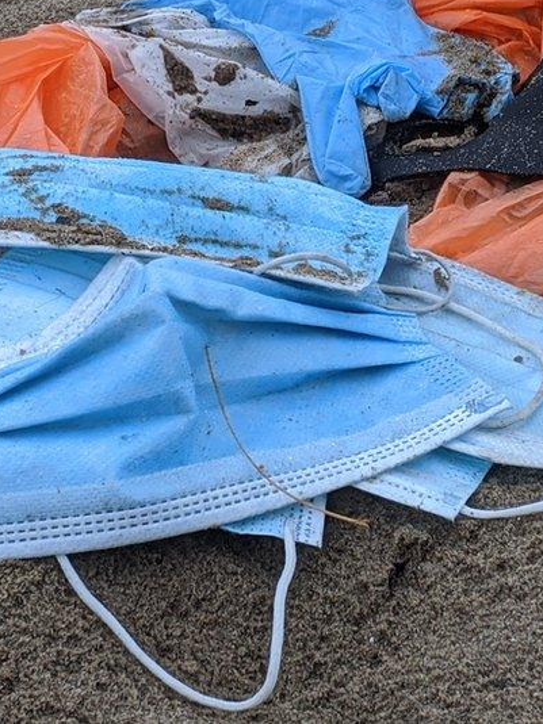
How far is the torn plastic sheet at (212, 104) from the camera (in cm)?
92.0
